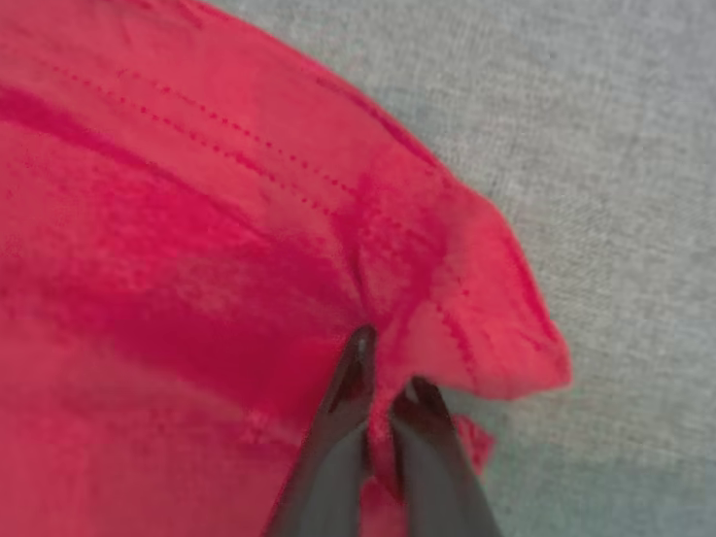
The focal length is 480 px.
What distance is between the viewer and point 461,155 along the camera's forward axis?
0.264 feet

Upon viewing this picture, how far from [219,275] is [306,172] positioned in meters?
0.024

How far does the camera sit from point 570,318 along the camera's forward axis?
0.082 metres

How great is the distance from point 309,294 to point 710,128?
0.246 feet

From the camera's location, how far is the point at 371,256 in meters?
0.088

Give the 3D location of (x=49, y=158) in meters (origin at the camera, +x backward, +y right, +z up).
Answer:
(-0.086, -0.056, 0.020)

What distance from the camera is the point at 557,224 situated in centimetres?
8.0

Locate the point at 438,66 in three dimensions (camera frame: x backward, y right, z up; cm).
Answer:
(-8.0, 1.3, 3.3)

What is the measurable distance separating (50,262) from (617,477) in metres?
0.112

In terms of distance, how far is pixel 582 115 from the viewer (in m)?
0.079

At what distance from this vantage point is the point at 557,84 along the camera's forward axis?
0.079m

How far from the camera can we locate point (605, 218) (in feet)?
0.263

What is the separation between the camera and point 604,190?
80 millimetres

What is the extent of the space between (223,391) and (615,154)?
3.23 inches

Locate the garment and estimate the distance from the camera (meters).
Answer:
[62,267], 0.089 meters
